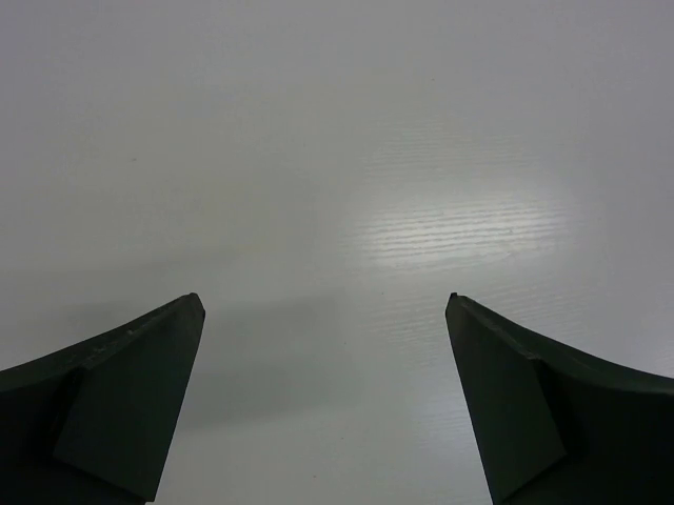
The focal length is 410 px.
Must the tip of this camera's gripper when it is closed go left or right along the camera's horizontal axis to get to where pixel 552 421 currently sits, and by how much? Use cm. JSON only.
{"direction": "right", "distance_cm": 4.7}

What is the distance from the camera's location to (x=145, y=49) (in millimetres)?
284

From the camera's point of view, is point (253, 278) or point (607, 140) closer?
point (253, 278)

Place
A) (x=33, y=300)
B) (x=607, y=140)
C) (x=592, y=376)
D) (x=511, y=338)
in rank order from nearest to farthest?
(x=592, y=376)
(x=511, y=338)
(x=33, y=300)
(x=607, y=140)

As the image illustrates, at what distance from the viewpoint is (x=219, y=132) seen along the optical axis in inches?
11.31

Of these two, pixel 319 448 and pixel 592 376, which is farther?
pixel 319 448

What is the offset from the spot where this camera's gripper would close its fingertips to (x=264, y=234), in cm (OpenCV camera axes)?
(-4.6, -3.2, 13.9)

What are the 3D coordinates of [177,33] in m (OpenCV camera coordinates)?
(-0.115, -0.154, 0.286)

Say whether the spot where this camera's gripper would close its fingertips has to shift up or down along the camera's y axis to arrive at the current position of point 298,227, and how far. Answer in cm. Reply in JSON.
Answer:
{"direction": "up", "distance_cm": 3.6}

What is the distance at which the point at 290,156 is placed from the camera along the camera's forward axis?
0.955ft

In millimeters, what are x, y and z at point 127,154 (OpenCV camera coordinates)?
(-147, -68, 282)

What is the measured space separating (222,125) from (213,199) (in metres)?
0.05

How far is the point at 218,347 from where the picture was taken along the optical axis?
0.28 meters

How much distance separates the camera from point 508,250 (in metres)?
0.30

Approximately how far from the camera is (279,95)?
0.29 m

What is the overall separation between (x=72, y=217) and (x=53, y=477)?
250 millimetres

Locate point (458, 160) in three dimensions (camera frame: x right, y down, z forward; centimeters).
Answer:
(8.6, -6.8, 30.1)

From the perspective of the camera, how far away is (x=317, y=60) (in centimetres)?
29.4

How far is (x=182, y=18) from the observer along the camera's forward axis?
28.7 cm

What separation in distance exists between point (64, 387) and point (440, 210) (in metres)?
0.26

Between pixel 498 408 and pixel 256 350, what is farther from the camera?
pixel 256 350

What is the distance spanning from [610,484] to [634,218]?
12.34 inches

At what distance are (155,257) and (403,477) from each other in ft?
0.77

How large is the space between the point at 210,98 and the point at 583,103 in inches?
10.93

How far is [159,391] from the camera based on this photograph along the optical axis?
0.381 feet

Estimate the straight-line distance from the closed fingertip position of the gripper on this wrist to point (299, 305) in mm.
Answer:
143

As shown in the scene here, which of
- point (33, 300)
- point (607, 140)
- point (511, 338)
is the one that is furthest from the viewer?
point (607, 140)
